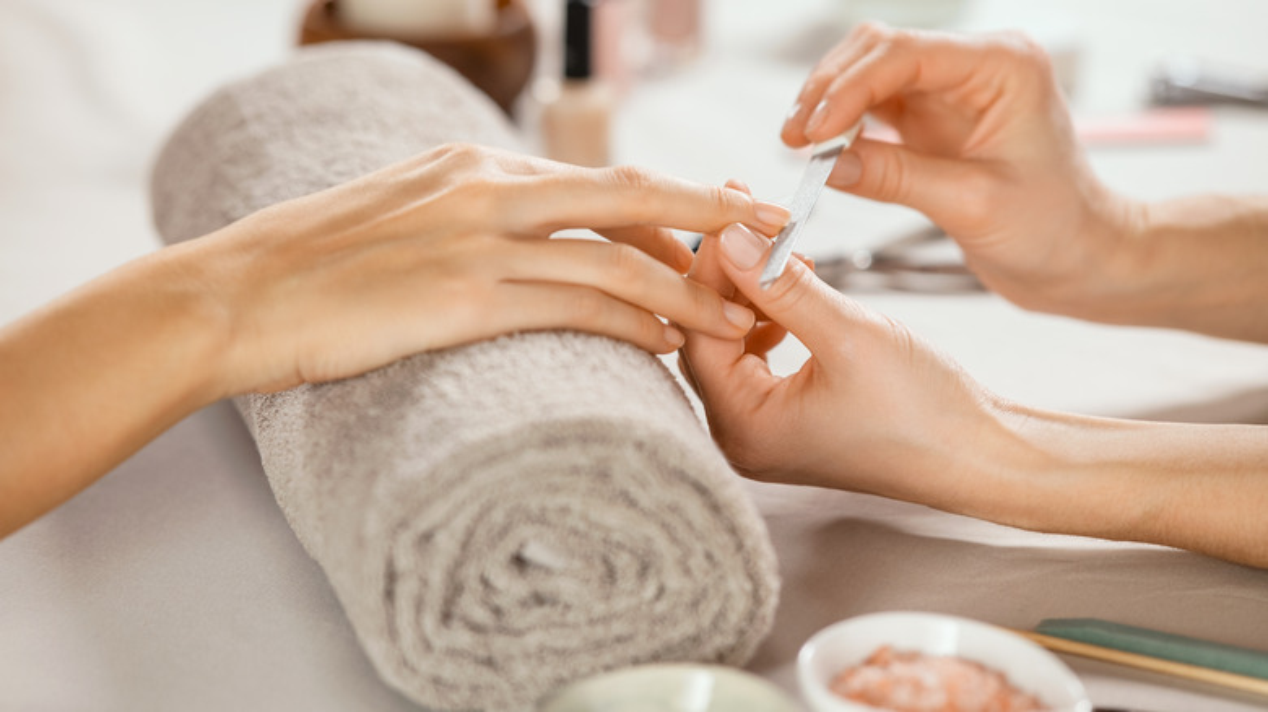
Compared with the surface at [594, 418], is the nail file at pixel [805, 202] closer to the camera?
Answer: No.
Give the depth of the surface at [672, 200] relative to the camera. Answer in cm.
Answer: Around 54.6 centimetres.
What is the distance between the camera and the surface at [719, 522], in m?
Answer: The depth is 0.493 metres.
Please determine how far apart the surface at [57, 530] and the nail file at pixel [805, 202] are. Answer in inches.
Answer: My estimate is 9.6 inches.
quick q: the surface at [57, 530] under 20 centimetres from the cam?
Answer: No.
